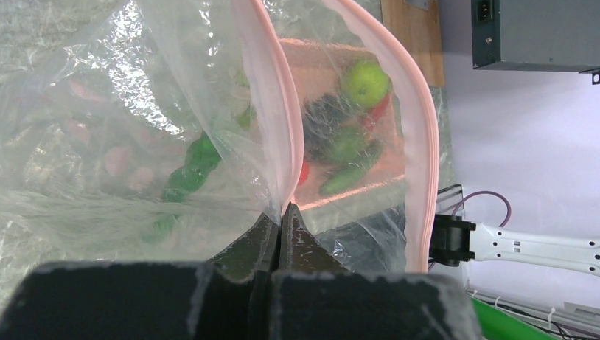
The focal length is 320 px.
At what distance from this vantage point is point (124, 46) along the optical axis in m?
0.341

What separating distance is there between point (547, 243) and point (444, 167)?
0.354m

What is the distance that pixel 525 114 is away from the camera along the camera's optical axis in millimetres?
701

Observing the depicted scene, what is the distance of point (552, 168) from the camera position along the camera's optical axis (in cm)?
67.9

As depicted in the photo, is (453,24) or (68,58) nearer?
(68,58)

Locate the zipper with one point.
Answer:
(281,102)

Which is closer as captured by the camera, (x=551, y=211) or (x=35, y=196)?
(x=35, y=196)

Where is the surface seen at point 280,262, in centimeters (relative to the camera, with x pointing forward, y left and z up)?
(8.3, 0.5, -2.4)

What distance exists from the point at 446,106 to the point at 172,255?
74.0cm

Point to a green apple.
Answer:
[365, 82]

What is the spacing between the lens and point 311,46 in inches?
20.03

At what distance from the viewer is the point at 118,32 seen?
0.338 meters

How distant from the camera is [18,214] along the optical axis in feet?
0.940

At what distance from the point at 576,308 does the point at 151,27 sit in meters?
0.966

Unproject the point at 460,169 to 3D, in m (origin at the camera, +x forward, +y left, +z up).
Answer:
(0.836, -0.423, 0.002)

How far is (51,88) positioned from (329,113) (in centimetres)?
35.4

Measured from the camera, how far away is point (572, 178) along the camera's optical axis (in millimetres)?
654

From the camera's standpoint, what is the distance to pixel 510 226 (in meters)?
0.764
